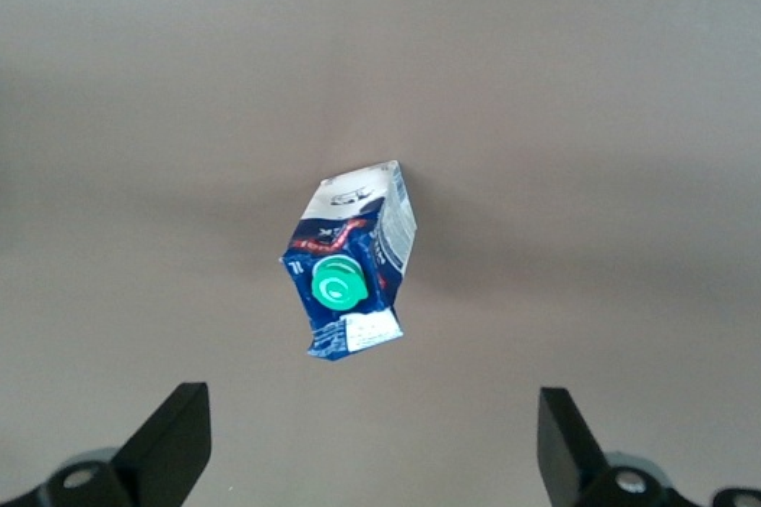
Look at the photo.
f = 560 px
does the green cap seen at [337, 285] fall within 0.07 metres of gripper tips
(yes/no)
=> No.
